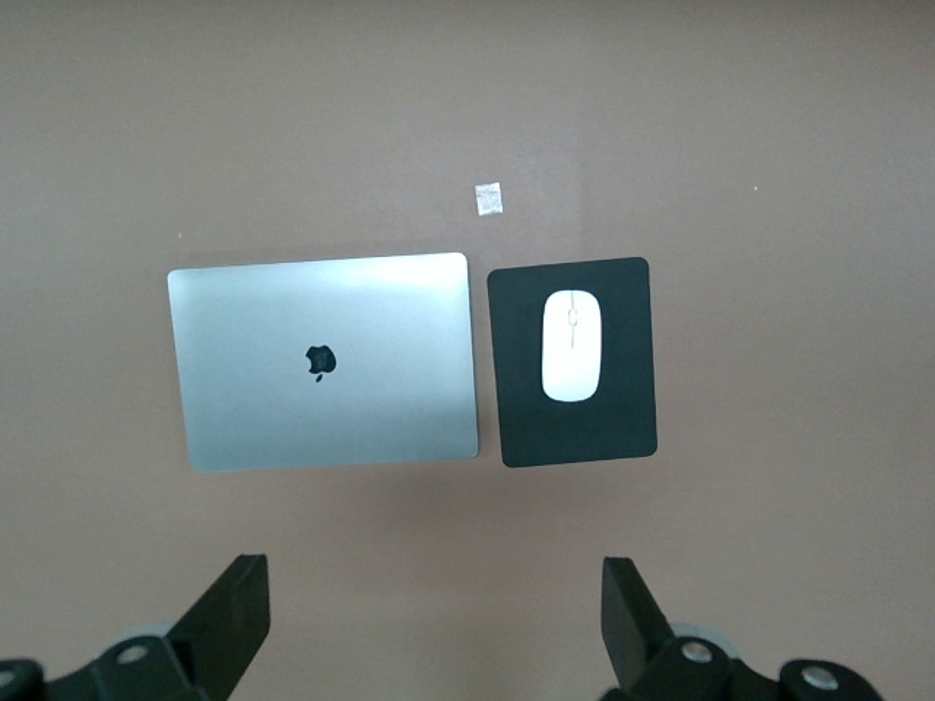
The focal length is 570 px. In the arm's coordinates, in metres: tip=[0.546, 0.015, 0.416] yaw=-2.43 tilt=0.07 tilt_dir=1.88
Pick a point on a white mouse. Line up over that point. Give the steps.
White mouse: at (573, 310)
Going straight down, the gripper lands at: (472, 357)
Error right in the picture ~ 0.102 m
Error up in the picture ~ 0.045 m
Picture right, in the arm's axes = (cos(yaw), sin(yaw)) = (cos(-2.43), sin(-2.43)) = (-0.757, -0.653)
Picture up, in the arm's axes = (-sin(yaw), cos(yaw)) = (0.653, -0.757)
Move = error right * picture right + error up * picture up = 0.102 * (-0.757, -0.653) + 0.045 * (0.653, -0.757) = (-0.048, -0.101) m
Target = tip + move = (0.546, 0.015) + (-0.048, -0.101) = (0.498, -0.086) m
Distance to move = sqrt((-0.048)**2 + (-0.101)**2) = 0.112 m
Lined up before the move (within 0.02 m)? 0.112 >= 0.02, so no
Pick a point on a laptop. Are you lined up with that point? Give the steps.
Laptop: at (316, 361)
Going straight down, the gripper lands at: (472, 357)
Error right in the picture ~ -0.159 m
Error up in the picture ~ -0.001 m
Picture right, in the arm's axes = (cos(yaw), sin(yaw)) = (cos(-2.43), sin(-2.43)) = (-0.757, -0.653)
Picture up, in the arm's axes = (-sin(yaw), cos(yaw)) = (0.653, -0.757)
Move = error right * picture right + error up * picture up = -0.159 * (-0.757, -0.653) + (-0.001) * (0.653, -0.757) = (0.120, 0.105) m
Target = tip + move = (0.546, 0.015) + (0.120, 0.105) = (0.666, 0.120) m
Distance to move = sqrt(0.120**2 + 0.105**2) = 0.159 m
Lined up (within 0.02 m)? 0.159 >= 0.02, so no
